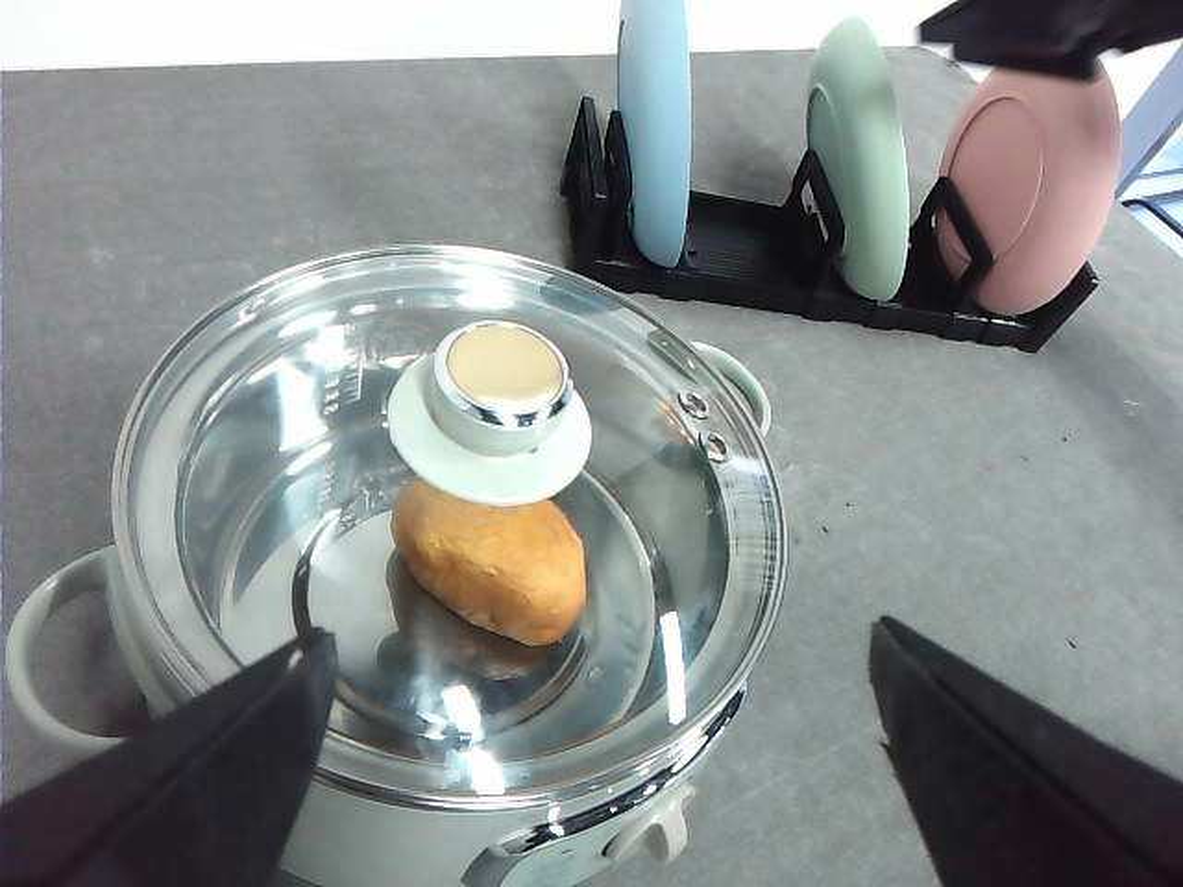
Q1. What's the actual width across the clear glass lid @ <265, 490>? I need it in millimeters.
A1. 236 mm

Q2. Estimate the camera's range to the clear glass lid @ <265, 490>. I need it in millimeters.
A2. 361 mm

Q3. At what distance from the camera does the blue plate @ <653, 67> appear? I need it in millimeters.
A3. 480 mm

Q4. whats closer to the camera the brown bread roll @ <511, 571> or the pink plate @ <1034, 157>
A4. the brown bread roll

